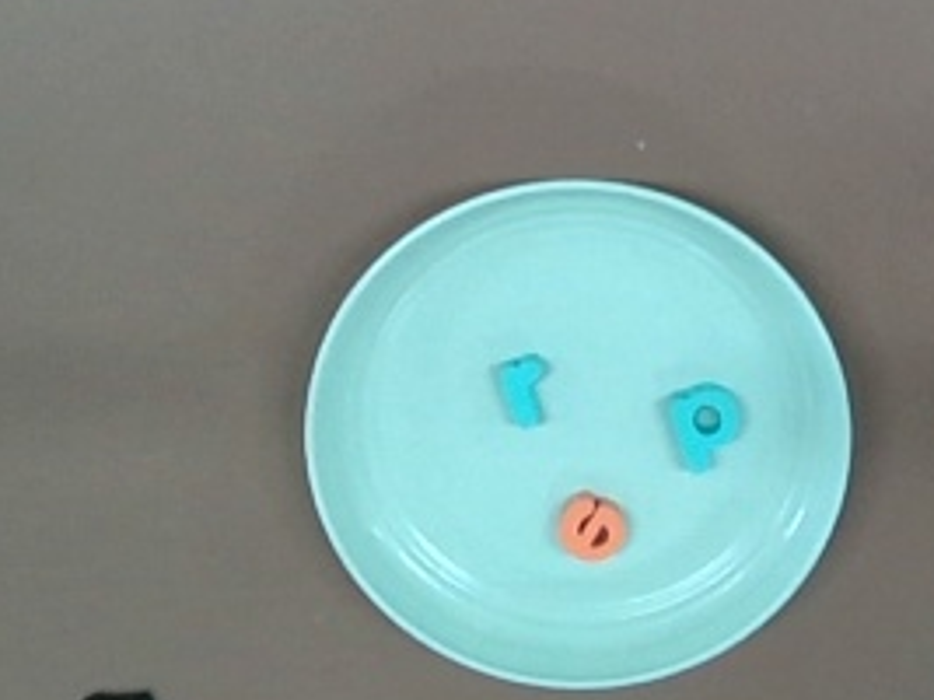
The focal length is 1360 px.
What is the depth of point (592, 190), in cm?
47.1
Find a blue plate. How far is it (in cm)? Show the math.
Position in the image: (592, 348)
Endpoints: (306, 435), (848, 435)
Span in pixels = 848 − 306 = 542 px
Real span ≈ 19.7 cm
Distance = focal length × real span / span in pixels = 1360 × 19.7 / 542 = 49.4 cm
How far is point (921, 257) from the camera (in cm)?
49.8
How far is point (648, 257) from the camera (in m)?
0.495
